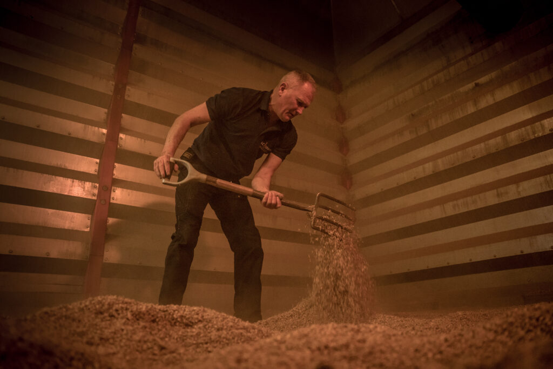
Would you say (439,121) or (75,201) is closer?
(75,201)

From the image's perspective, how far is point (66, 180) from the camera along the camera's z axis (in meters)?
2.86

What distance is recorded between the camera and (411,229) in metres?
3.77

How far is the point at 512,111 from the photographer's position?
3271 millimetres

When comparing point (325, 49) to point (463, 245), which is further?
point (325, 49)

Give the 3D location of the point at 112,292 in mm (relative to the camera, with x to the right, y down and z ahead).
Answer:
(-1314, 863, 2781)

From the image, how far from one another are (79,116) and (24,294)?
149 centimetres

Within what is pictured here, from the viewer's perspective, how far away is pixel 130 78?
132 inches

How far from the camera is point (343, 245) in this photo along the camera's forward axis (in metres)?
2.57

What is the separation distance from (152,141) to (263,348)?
2608 mm

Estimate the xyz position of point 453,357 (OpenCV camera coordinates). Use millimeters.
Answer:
(554, 543, 1090)

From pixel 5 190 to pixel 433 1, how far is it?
4.86 metres

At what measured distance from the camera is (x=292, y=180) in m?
4.03

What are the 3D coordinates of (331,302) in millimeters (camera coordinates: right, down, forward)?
(372, 803, 2365)

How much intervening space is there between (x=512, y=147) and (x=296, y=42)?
9.97 feet

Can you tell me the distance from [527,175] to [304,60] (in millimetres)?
3081

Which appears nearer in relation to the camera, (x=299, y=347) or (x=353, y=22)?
(x=299, y=347)

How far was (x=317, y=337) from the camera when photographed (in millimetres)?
1223

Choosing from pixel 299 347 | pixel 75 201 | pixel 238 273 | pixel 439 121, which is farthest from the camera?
pixel 439 121

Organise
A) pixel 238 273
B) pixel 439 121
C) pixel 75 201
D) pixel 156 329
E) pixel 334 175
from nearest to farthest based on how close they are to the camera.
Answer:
1. pixel 156 329
2. pixel 238 273
3. pixel 75 201
4. pixel 439 121
5. pixel 334 175

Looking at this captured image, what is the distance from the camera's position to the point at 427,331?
5.95 ft

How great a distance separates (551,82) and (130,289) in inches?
159

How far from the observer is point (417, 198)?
3.78 m
